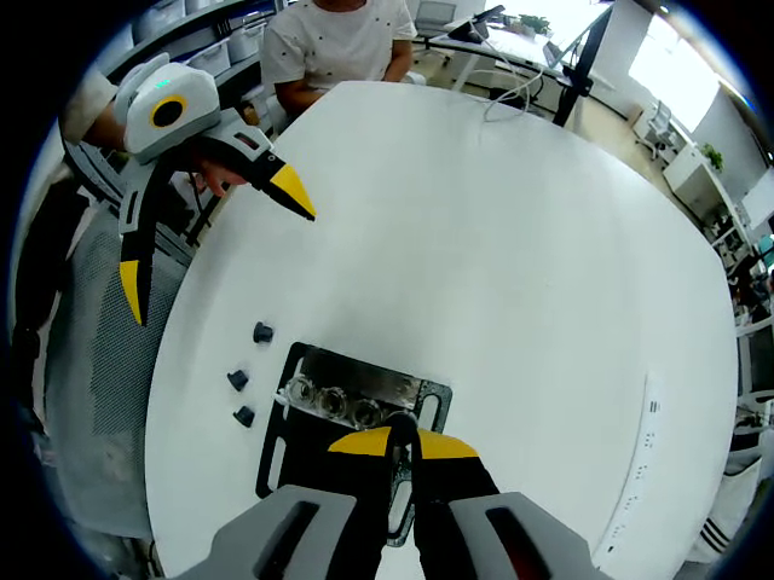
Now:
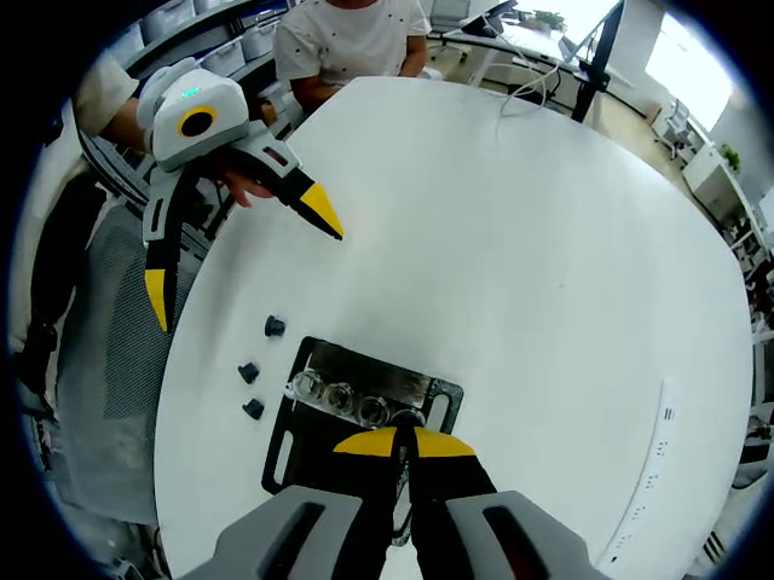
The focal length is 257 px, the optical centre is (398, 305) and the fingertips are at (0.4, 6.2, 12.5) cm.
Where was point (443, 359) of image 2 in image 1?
[431, 360]
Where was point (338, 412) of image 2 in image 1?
[331, 416]
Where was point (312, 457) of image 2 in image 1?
[308, 460]
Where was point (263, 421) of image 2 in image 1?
[255, 428]
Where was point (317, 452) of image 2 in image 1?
[313, 455]
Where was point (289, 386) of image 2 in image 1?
[281, 391]
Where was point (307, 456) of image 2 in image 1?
[303, 460]
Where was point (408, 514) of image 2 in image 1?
[405, 514]
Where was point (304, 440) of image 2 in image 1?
[296, 445]
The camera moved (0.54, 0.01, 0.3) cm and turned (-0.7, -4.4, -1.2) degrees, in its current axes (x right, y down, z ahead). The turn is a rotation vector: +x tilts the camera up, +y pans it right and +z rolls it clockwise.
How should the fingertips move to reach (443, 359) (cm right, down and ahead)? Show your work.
Same point in image 1: (431, 360)
Lens distortion: small
Without the rotation = (431, 360) rotated by (0.7, 4.4, 1.2) degrees = (450, 358)
Parallax in x = 450 - 443 = 7 px, too small to triangulate
Estimated depth: about 19.3 cm
Right of the camera = (x - centre x) * depth / focal length = (443 - 398) * 19.3 / 257 = 3.4 cm
Down from the camera = (y - centre y) * depth / focal length = (359 - 305) * 19.3 / 257 = 4.1 cm
From the fingertips = (right, down, depth) - fingertips = (3.4, 4.1, 19.3) - (0.4, 6.2, 12.5) = (3.0, -2.1, 6.8) cm
Between the fingers? no
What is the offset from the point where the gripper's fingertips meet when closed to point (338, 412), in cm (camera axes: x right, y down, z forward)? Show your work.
Same point in image 1: (331, 416)
Lens distortion: too large to triangulate
Estimated depth: about 13.9 cm
Right of the camera: about -3.6 cm
Down from the camera: about 6.3 cm
From the fingertips = (right, down, depth) - fingertips = (-3.6, 6.3, 13.9) - (0.4, 6.2, 12.5) = (-4.0, 0.1, 1.4) cm
Between the fingers? maybe
